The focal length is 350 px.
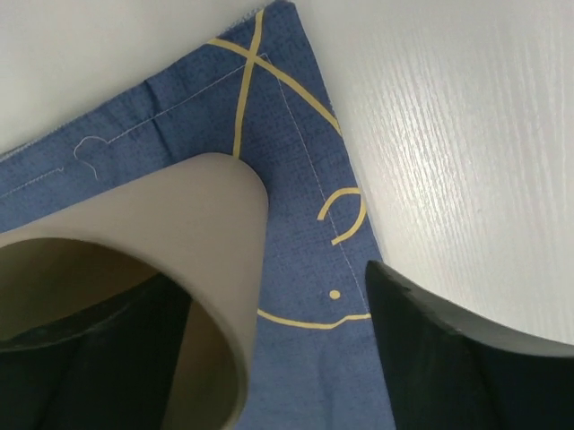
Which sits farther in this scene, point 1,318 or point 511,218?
point 511,218

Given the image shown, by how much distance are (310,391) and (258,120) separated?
206 millimetres

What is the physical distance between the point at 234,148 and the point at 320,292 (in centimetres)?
10.9

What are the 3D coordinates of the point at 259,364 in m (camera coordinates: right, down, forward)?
(-0.021, 0.110, 0.264)

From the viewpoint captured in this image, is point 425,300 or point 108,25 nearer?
point 425,300

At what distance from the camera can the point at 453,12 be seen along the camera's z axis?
16.6cm

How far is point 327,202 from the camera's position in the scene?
0.208 metres

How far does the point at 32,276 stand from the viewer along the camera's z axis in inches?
4.49

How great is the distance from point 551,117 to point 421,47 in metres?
0.079

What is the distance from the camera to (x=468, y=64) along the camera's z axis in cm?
17.4

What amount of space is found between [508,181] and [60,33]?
0.844ft

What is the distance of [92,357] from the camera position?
71 mm

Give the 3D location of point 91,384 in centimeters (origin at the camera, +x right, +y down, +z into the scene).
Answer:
(-4.0, 3.4, 7.1)

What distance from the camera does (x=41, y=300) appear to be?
4.68 inches

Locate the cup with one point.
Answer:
[171, 202]

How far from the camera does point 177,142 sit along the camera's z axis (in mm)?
200

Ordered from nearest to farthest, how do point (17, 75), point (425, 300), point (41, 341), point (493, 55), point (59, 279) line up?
point (41, 341) → point (425, 300) → point (59, 279) → point (493, 55) → point (17, 75)

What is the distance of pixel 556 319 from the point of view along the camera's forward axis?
228mm
